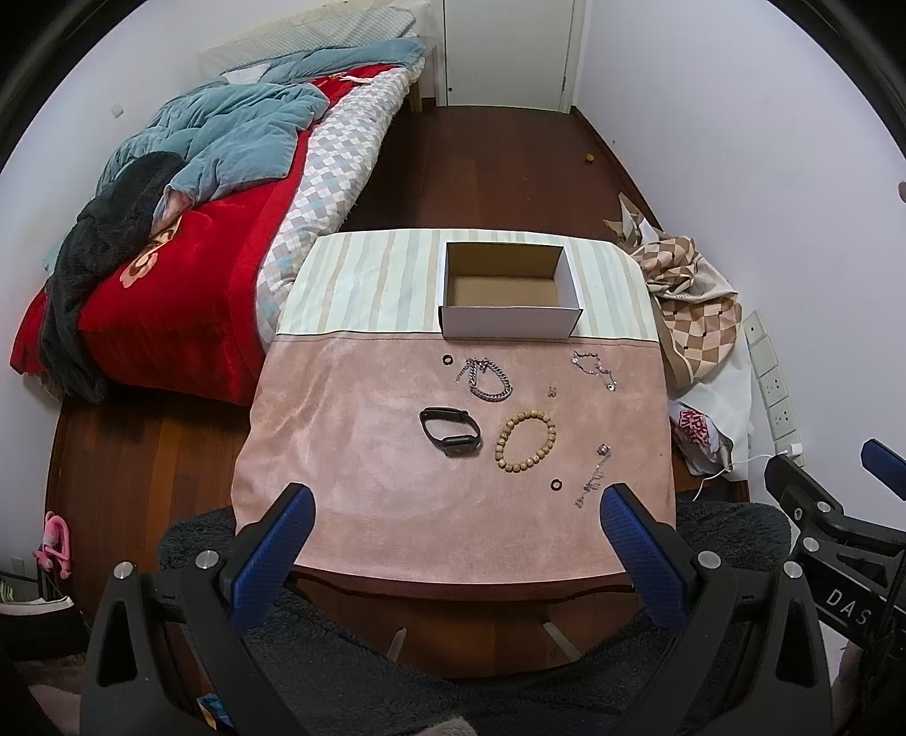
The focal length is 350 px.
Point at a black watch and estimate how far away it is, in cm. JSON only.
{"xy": [454, 445], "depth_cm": 39.9}
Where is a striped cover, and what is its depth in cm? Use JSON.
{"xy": [360, 282], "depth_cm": 52.0}
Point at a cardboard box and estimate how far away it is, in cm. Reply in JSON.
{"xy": [501, 290], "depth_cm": 50.8}
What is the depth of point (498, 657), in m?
0.63
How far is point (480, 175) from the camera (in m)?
1.38
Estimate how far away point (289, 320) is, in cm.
48.8
